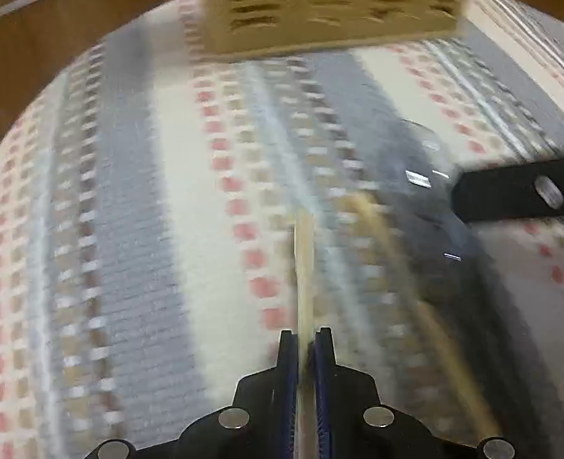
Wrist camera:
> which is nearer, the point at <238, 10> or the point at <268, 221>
The point at <268, 221>.
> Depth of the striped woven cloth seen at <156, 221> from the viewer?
6.2 inches.
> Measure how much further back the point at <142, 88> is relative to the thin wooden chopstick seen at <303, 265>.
2.5 inches.
